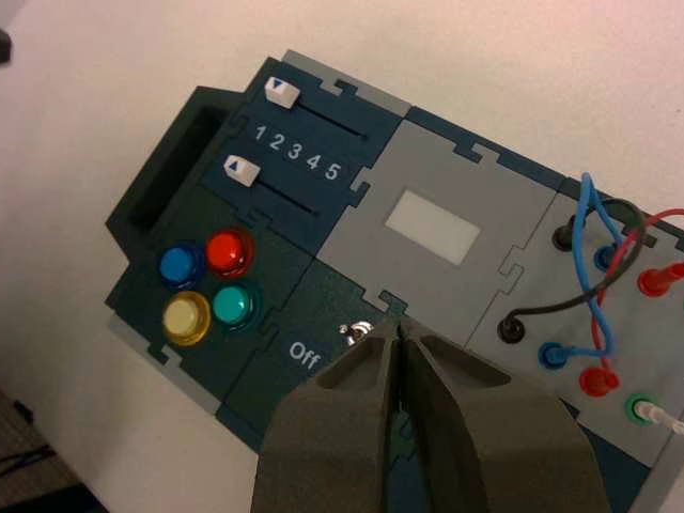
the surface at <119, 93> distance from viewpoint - 18.3 inches.
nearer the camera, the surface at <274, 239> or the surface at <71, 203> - The surface at <274, 239>.
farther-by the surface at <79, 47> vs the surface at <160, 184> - 7.0 inches.
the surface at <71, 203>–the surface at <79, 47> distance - 7.0 inches.
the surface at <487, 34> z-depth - 14.3 inches.
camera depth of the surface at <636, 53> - 12.8 inches.
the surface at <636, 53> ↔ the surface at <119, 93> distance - 18.2 inches.
